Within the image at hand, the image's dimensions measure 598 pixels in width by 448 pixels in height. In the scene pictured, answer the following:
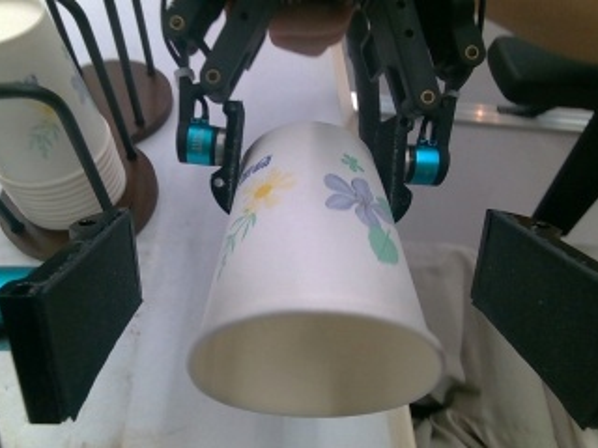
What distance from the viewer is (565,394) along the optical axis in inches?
3.11

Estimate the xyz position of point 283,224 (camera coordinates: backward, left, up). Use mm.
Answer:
(-104, 4, 0)

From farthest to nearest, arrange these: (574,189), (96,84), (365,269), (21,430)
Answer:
(574,189)
(96,84)
(21,430)
(365,269)

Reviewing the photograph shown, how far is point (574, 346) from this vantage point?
7.7 centimetres

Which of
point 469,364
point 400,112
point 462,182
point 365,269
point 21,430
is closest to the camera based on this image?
point 365,269

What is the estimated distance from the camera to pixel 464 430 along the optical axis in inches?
14.68

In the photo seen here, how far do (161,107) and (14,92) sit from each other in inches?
6.94

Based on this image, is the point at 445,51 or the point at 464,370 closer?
the point at 445,51

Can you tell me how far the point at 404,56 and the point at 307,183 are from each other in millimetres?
65

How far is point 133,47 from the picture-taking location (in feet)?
1.286

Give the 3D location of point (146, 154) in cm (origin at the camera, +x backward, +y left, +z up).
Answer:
(-31.5, 12.2, 5.6)

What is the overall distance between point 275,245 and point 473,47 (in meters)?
0.107

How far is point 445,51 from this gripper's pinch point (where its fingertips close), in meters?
0.096

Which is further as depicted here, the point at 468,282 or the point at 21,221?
the point at 468,282

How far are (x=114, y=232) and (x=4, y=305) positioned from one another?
0.029 m

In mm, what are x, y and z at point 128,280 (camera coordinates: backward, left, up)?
(-93, 40, -13)

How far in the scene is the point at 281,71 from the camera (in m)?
0.391

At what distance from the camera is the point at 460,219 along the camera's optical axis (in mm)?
1078

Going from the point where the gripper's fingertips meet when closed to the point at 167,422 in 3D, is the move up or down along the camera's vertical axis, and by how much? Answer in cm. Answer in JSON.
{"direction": "down", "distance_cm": 9.8}

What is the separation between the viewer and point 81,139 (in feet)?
0.631

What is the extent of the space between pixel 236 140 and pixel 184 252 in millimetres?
142

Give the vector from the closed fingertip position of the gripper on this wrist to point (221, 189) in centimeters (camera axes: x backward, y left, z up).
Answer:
(-3.5, 3.0, 2.0)

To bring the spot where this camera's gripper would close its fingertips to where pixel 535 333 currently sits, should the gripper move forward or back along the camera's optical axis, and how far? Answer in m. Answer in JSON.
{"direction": "back", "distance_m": 0.028}

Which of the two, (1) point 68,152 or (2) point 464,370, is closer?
(1) point 68,152

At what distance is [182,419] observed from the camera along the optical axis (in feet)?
0.690

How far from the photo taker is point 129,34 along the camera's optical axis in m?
0.405

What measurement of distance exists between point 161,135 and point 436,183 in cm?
24.5
